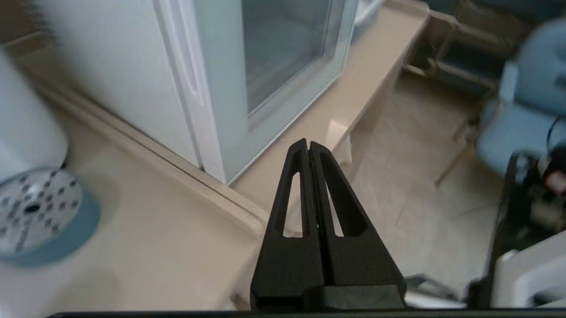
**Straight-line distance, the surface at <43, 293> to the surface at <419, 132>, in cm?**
~197cm

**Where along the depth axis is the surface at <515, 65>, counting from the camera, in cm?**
~132cm

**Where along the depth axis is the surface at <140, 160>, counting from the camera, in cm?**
~47cm

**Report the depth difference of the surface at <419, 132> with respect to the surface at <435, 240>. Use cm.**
~42cm

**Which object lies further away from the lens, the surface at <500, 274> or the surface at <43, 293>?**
the surface at <500, 274>

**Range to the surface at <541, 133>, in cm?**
~131cm

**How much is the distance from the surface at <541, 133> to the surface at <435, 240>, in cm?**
~68cm

